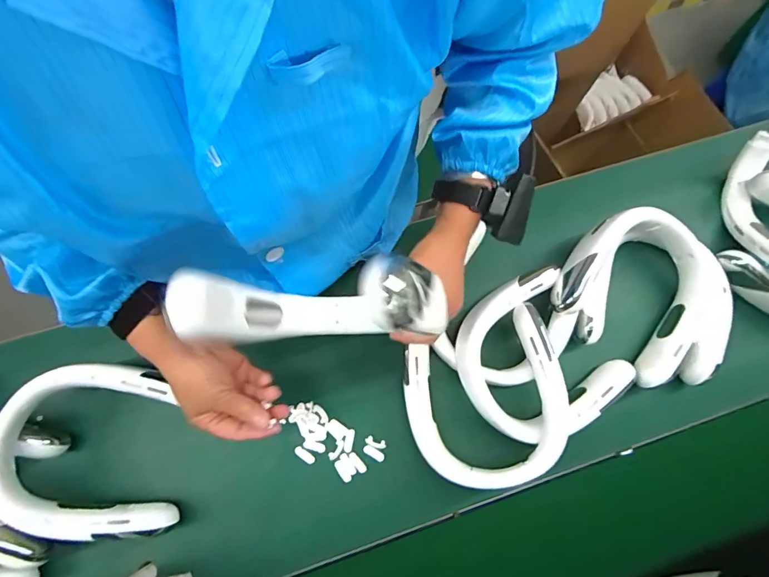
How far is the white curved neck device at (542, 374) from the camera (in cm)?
50.6
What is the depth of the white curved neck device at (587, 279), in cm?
56.8
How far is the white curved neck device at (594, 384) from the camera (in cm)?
52.8
